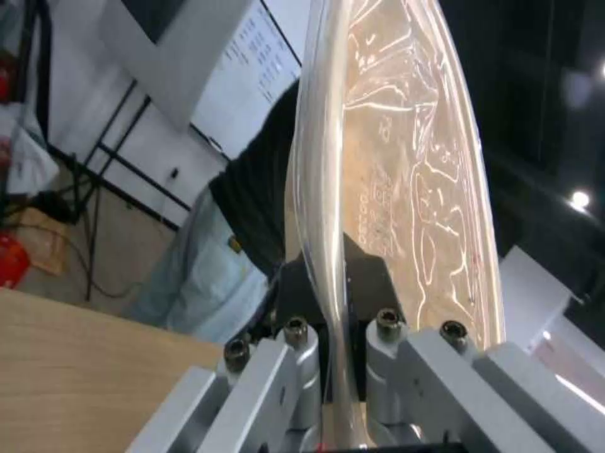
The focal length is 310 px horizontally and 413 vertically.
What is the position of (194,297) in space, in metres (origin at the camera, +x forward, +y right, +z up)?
(1.029, -0.381, -0.168)

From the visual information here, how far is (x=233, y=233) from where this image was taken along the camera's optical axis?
1.042m

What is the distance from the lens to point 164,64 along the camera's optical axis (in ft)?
4.379

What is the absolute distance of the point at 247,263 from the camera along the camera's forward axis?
3.473 ft

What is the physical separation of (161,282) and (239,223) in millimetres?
396

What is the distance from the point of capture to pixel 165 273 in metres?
1.169

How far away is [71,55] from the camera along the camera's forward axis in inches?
74.21

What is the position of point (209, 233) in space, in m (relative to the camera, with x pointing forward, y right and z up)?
(1.045, -0.334, -0.007)

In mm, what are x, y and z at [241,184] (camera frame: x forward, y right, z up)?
(1056, -227, 122)

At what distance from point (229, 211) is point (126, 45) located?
34.25 inches

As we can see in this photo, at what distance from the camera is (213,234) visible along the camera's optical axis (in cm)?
104.1

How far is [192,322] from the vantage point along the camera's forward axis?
1.036 metres

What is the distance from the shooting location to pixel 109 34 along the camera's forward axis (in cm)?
138.5

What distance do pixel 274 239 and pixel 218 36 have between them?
654 mm

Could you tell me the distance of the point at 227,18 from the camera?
1143 millimetres
